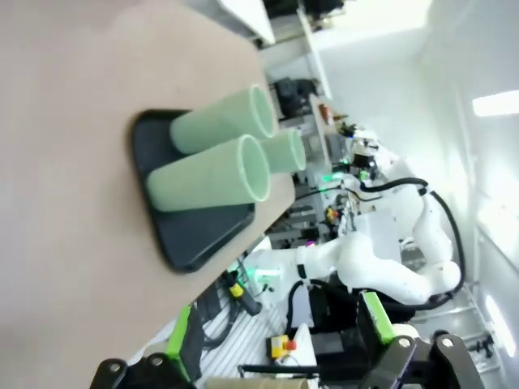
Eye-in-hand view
Based on the photo, the length of the cup at (228, 174) is estimated at 17.7 centimeters.
From the image, the width of the cup at (228, 174) is estimated at 7.1 centimeters.
Comparing the cup at (228, 174) and the black tray, the smaller distance from the camera belongs to the cup.
